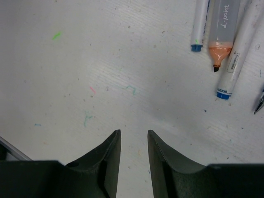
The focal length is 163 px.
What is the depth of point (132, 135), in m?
0.236
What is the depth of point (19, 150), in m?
0.327
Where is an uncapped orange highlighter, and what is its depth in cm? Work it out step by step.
Position in the image: (223, 33)
Edges: (209, 33), (234, 37)
Apparent size = sqrt((234 - 209)^2 + (37 - 33)^2) = 25 px
Physical size: about 2.4 cm
Distance from the camera = focal length * physical size / apparent size = 163 * 2.4 / 25 = 15.6 cm
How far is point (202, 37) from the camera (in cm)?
17.2
